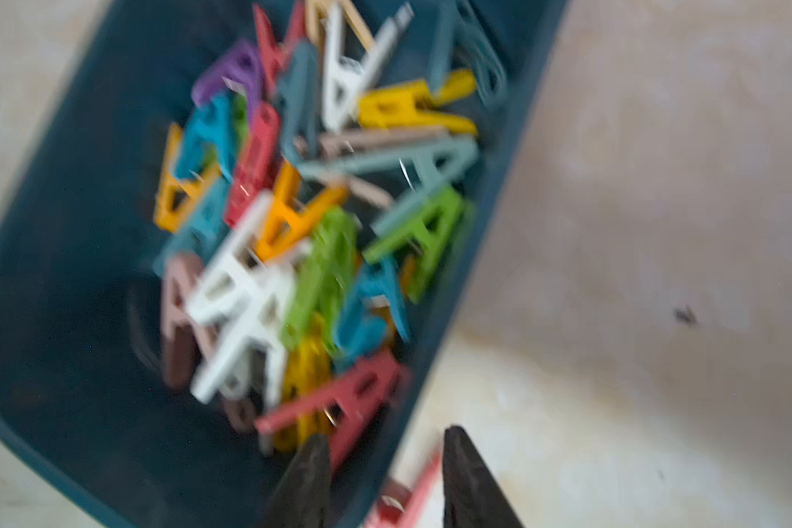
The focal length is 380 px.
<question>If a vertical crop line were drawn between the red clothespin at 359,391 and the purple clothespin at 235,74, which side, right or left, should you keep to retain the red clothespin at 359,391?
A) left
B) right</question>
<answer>B)</answer>
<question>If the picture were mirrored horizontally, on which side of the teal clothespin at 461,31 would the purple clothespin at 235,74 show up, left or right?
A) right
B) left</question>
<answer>A)</answer>
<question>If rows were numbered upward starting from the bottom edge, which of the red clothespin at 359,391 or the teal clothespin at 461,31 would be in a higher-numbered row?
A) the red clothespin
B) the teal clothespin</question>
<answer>B)</answer>
